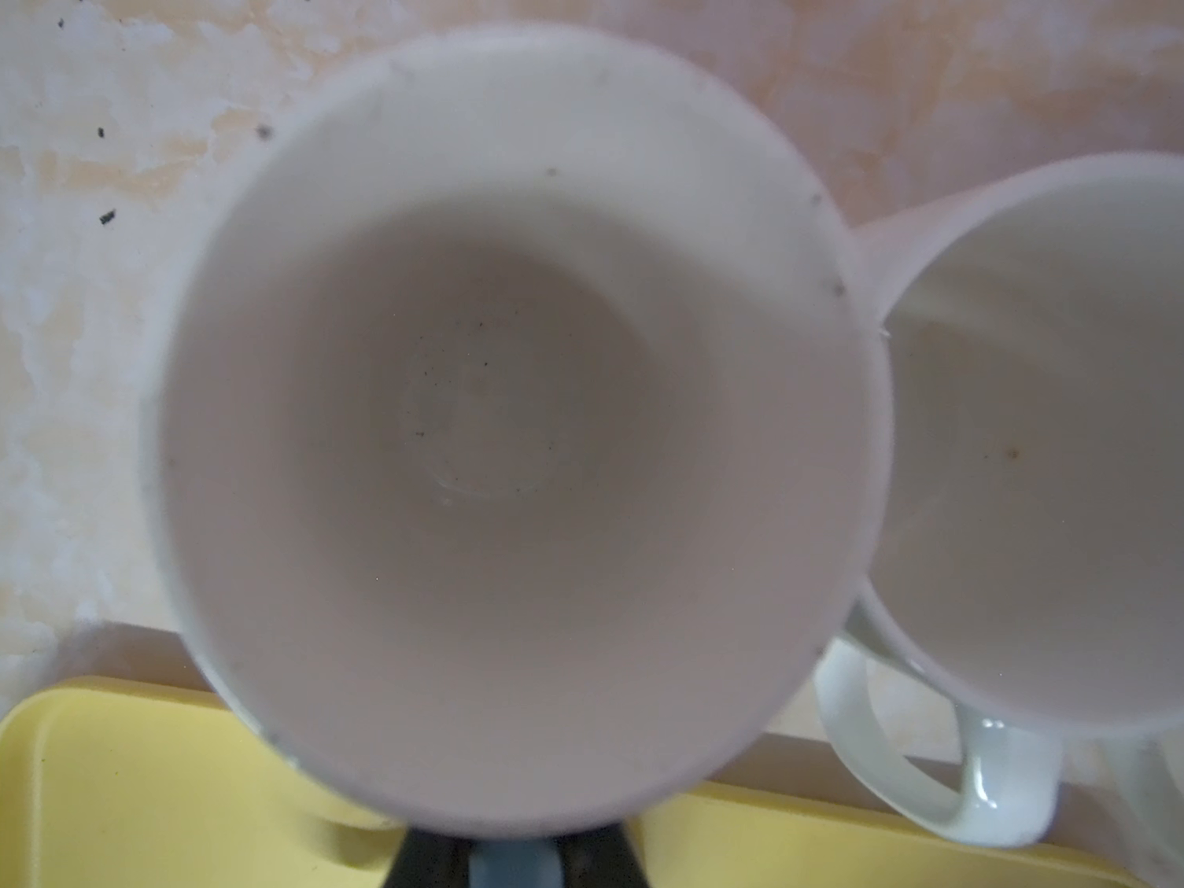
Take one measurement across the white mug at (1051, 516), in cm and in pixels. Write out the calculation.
Real size ≈ 10.3 cm
Edge pixels: (1051, 164), (1051, 816)
Size in pixels = 816 - 164 = 652 px
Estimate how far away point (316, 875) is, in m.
0.185
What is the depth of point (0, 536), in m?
0.185
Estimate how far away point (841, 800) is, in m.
0.171
